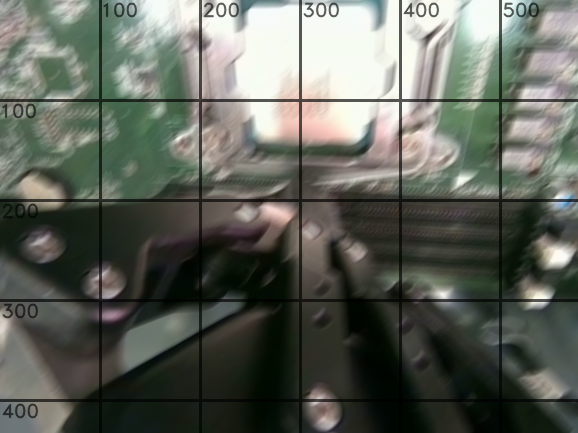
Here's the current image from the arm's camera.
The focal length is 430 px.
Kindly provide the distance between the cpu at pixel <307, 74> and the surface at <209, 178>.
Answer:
5.9cm
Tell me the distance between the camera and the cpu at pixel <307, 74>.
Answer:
13.5cm
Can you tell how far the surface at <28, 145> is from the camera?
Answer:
17.2cm
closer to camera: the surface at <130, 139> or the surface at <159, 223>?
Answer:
the surface at <159, 223>
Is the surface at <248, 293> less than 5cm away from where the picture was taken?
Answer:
no
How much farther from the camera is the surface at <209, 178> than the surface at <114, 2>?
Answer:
3.3cm
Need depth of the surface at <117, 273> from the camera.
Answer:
7.2cm
